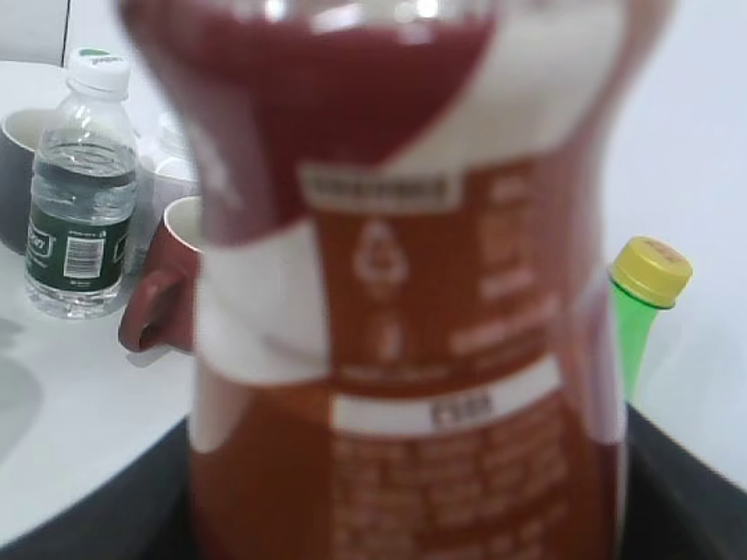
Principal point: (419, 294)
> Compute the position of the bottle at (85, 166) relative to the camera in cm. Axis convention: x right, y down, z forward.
-23.7, -9.1, 46.6
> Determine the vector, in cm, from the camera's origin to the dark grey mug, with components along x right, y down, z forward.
-32.2, -13.1, 52.9
